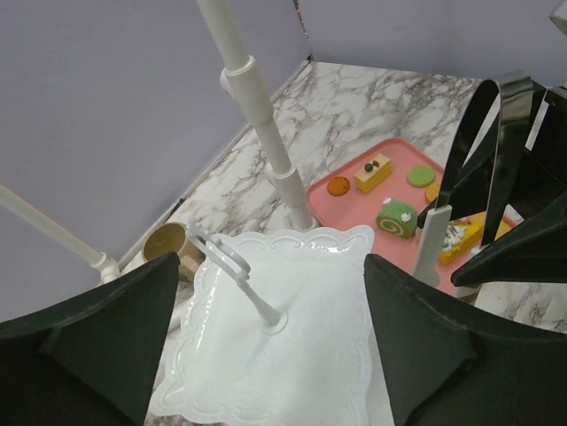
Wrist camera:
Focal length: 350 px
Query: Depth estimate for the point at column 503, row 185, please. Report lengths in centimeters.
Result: 20.0
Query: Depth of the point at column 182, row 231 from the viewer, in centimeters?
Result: 59.2
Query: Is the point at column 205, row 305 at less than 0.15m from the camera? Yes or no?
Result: No.
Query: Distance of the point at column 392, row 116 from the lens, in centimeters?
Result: 70.7
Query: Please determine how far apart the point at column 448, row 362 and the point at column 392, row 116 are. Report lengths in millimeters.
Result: 702
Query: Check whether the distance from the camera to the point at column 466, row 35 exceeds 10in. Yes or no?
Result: Yes.
